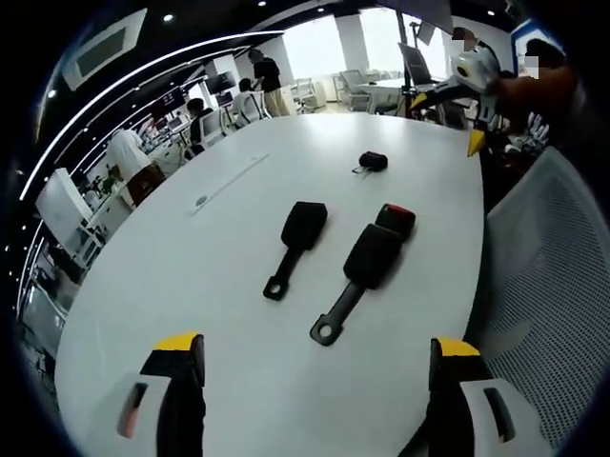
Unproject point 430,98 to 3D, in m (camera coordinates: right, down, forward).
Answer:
(0.206, -0.255, 0.247)

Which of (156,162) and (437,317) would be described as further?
(156,162)

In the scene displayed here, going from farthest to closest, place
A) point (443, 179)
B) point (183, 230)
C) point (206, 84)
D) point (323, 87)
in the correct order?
point (323, 87) > point (206, 84) > point (183, 230) > point (443, 179)

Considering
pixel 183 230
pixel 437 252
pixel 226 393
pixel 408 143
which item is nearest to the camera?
pixel 226 393

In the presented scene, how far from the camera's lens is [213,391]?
0.170 m

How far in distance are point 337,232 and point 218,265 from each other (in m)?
0.196

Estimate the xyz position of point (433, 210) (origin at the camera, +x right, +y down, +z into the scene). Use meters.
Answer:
(0.189, -0.049, 0.278)

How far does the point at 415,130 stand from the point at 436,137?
0.239ft

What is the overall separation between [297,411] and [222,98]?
4.380 meters

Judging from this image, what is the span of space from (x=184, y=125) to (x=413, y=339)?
4115 millimetres

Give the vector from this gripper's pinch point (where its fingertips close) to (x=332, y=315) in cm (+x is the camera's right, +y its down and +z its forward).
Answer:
(1.6, 2.3, 9.5)

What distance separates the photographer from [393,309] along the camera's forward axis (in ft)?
0.661

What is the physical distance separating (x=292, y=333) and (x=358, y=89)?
2.325 m

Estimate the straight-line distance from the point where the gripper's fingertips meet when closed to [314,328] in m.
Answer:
0.098

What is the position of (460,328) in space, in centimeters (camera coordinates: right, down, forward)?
(16.1, 9.6, 16.3)

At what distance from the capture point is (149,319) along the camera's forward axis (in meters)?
0.254

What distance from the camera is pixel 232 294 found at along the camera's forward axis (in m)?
0.259

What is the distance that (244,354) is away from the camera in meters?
0.200

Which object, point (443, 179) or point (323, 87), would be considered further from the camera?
point (323, 87)

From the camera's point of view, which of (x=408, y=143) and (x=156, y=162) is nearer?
(x=408, y=143)

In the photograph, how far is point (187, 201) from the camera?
19.59 inches

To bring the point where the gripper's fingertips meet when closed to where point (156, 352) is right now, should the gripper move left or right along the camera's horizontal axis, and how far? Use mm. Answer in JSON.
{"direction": "left", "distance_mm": 81}

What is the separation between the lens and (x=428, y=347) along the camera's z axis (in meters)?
0.164

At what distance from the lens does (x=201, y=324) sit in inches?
9.26

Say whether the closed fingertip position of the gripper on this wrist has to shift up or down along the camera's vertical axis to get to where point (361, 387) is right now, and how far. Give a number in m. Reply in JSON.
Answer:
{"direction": "down", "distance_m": 0.084}

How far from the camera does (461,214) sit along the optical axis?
260mm

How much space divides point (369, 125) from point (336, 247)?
52.2 cm
